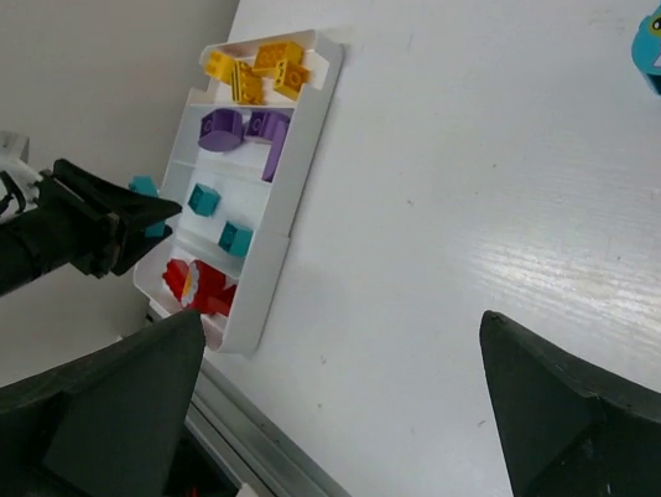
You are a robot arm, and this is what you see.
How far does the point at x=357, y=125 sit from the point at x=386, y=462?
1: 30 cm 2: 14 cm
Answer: 1
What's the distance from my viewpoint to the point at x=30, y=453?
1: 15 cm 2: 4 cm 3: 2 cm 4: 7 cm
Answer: 4
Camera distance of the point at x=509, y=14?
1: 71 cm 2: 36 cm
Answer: 2
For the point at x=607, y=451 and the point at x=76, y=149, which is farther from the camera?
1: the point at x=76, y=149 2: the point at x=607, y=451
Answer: 1
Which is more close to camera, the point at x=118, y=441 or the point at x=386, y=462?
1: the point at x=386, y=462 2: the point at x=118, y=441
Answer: 2
